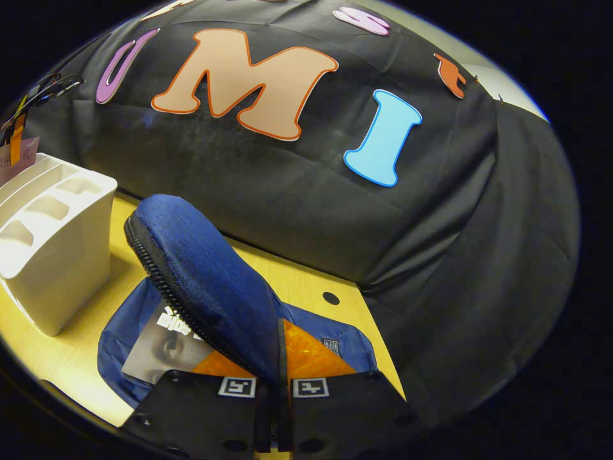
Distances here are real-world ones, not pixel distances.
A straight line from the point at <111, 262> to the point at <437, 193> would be 0.798 metres long.
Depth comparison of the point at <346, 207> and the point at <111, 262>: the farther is the point at <346, 207>.
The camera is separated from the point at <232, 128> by 0.368 metres.
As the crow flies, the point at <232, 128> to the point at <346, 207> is 0.335 metres.
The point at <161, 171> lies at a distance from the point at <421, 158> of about 0.672 metres.
